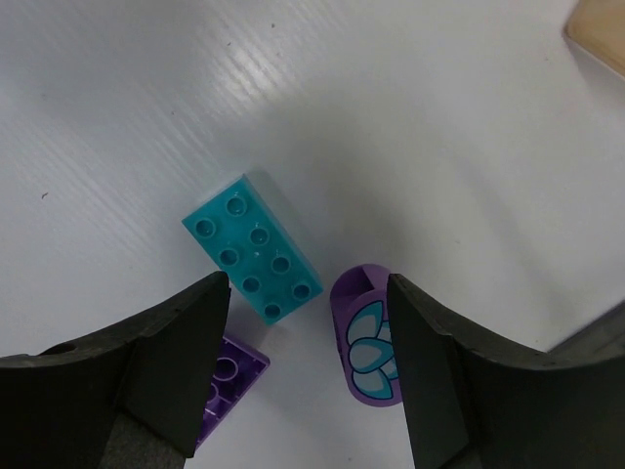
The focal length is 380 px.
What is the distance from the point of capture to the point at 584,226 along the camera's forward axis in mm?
206

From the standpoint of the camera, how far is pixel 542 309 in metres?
0.218

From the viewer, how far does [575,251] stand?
8.25 inches

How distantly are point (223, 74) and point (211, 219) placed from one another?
62 mm

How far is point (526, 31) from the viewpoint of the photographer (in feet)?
0.569

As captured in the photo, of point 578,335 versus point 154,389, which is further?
point 578,335

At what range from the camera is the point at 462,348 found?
7.6 cm

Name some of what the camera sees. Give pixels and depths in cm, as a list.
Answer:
- tabletop [410, 117]: 17.8 cm
- teal brick [252, 247]: 16.7 cm

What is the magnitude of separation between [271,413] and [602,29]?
25.5 centimetres

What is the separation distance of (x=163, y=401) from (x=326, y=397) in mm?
146

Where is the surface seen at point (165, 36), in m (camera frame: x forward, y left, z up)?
(0.157, 0.064, 0.081)

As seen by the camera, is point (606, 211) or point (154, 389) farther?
point (606, 211)

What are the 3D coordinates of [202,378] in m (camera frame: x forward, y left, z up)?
(0.117, 0.036, -0.045)

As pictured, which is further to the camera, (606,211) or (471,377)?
(606,211)

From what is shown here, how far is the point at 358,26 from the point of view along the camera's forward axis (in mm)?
165

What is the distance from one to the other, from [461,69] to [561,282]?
131mm

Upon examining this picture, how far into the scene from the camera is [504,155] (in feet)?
0.620

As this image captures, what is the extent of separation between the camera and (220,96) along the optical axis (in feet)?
0.545
